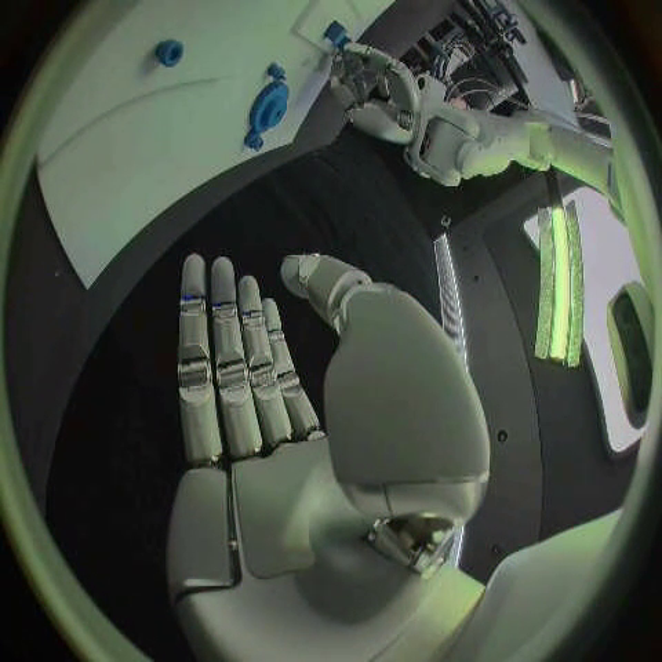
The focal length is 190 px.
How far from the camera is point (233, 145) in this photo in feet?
0.558

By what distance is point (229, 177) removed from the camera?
215 mm
